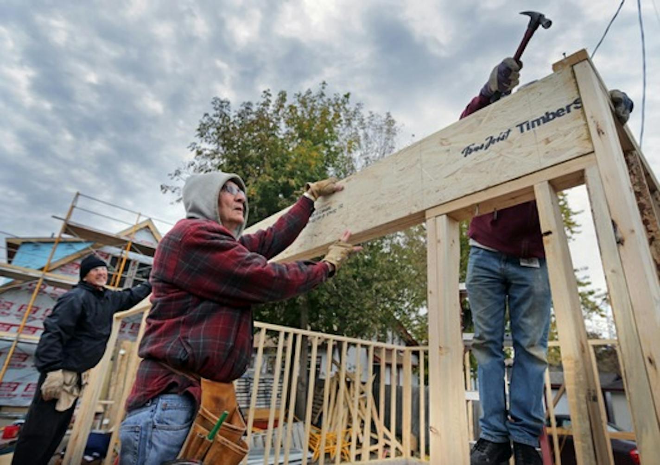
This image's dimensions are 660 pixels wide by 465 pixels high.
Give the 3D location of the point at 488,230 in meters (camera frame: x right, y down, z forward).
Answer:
(0.85, -0.01, 1.76)

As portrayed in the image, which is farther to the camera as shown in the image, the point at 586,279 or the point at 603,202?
the point at 586,279

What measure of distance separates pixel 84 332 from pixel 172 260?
8.71 ft

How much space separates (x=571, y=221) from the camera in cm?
1005

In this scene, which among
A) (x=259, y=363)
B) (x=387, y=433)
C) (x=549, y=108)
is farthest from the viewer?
(x=387, y=433)

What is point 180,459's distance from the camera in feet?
3.55

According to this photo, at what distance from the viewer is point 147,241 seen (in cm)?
1315

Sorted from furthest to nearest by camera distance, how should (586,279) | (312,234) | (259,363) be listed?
(586,279) → (259,363) → (312,234)

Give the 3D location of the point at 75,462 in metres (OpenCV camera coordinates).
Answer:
(-2.46, 2.23, 3.18)

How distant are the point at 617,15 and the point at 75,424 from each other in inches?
255

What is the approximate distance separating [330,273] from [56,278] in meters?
11.6

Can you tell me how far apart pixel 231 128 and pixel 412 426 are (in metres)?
8.11

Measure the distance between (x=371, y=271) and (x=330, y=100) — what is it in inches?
225

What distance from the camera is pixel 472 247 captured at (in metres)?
1.90

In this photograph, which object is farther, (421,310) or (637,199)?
(421,310)

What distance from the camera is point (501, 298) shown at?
66.2 inches

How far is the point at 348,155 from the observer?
10195mm

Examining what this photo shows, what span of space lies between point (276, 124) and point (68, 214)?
6.89 meters

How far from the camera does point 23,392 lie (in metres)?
10.3

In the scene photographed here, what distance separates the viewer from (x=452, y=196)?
1.42 m

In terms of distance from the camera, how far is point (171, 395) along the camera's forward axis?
119 cm

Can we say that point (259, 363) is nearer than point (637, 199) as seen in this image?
No

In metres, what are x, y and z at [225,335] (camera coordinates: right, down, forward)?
(-0.41, 0.40, 1.28)
